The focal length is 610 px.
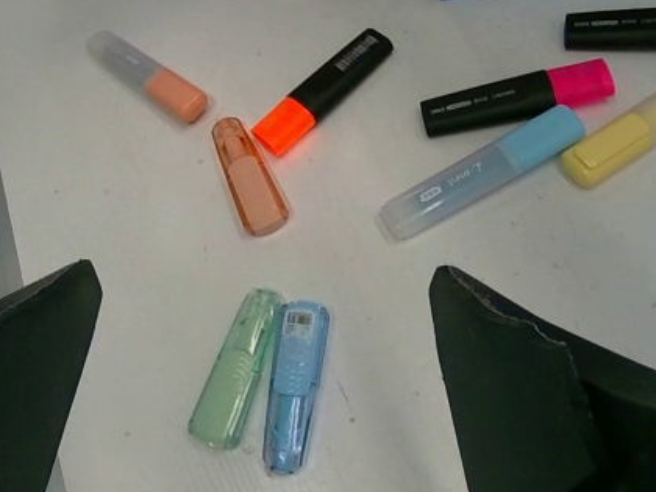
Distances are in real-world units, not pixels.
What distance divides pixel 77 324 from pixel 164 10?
0.373m

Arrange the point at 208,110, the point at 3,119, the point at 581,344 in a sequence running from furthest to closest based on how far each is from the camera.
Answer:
the point at 3,119
the point at 208,110
the point at 581,344

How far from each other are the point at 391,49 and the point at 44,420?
328 millimetres

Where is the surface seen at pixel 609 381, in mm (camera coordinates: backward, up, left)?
(-83, -18, -37)

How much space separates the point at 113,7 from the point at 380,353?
1.113 ft

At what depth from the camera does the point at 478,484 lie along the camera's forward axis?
12.0cm

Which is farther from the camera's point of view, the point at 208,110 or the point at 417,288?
the point at 208,110

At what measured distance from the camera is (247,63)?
0.412m

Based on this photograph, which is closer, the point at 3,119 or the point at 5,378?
the point at 5,378

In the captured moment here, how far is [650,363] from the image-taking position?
0.300 meters

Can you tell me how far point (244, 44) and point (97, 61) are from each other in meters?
0.114

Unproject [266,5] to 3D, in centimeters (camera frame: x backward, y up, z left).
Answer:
(-43.0, 17.3, 4.5)

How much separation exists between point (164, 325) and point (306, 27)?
22.2 cm

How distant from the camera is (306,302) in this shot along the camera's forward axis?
328 mm

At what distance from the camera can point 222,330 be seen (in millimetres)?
341

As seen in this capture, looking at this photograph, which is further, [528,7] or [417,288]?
[528,7]

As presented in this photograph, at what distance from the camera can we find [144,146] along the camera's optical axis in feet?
1.311

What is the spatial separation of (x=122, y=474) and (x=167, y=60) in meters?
0.274

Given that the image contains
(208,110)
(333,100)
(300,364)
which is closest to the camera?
(300,364)

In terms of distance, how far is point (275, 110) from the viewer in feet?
1.227

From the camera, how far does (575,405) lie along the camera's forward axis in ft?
0.262

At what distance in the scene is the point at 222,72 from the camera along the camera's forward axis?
41.3 cm

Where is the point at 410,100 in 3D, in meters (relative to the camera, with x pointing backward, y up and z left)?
(-0.378, 0.090, -0.050)
